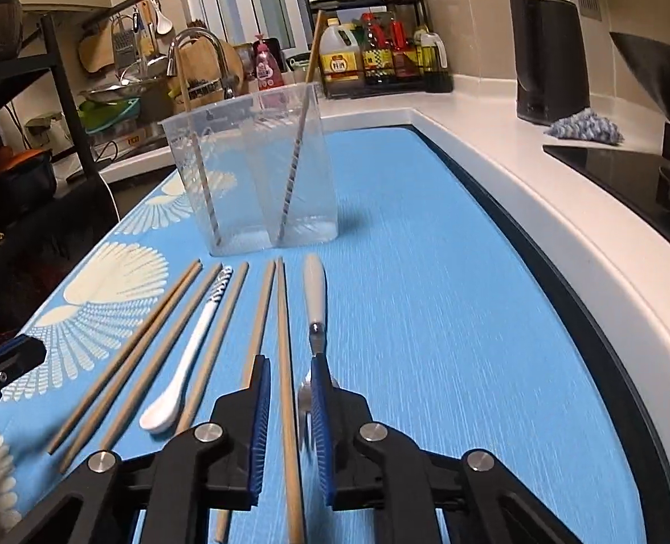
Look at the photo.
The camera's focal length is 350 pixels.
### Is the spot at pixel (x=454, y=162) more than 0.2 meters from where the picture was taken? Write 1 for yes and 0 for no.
1

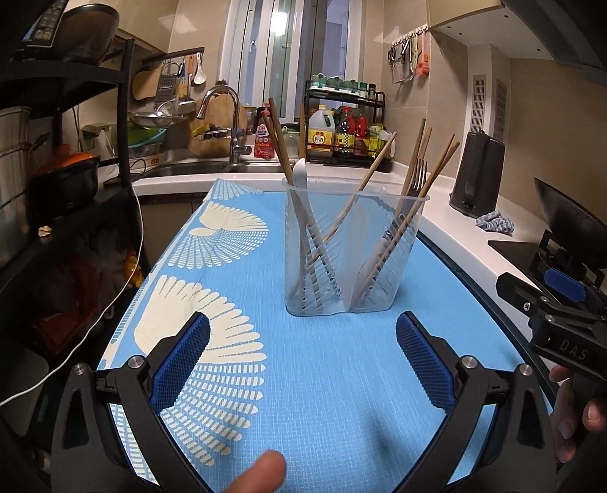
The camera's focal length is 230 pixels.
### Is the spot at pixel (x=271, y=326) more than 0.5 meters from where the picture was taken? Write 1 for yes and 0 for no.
0

